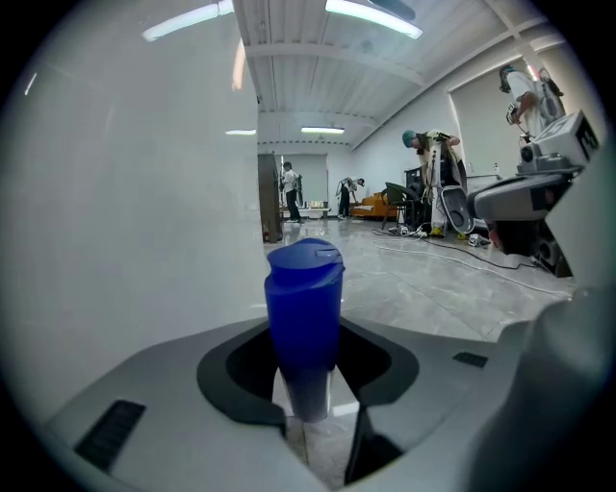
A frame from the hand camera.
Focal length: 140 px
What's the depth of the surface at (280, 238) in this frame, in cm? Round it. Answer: 138 cm.
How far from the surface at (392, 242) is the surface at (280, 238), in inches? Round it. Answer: Around 39 in.
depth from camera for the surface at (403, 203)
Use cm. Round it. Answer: Maybe 166 cm.
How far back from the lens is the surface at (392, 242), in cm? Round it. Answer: 111 cm.
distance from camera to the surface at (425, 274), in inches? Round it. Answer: Maybe 20 in.
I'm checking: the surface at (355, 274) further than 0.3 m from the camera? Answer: yep
